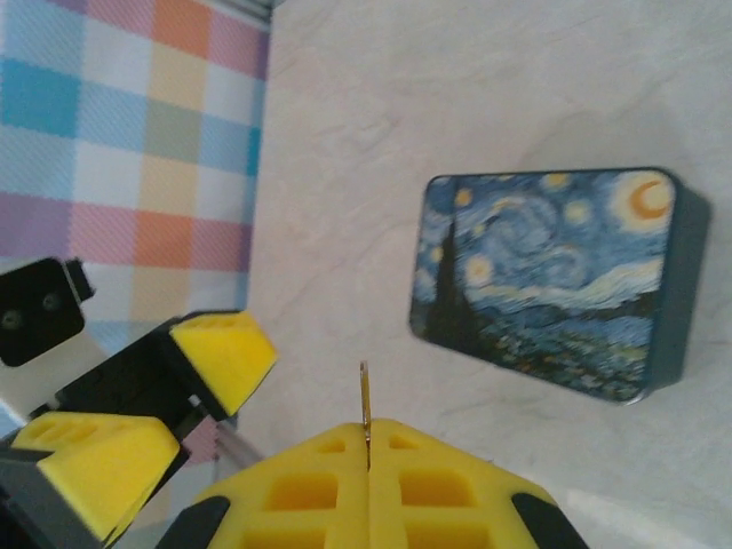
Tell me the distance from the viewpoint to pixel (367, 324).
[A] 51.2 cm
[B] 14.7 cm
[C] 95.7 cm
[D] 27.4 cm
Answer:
A
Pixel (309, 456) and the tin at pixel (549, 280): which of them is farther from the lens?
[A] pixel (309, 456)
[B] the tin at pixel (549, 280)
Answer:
B
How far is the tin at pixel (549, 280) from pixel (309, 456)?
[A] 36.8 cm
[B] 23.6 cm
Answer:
B
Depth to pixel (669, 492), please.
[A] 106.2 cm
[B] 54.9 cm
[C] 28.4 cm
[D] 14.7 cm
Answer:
C
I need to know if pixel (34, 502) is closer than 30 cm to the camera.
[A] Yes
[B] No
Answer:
A
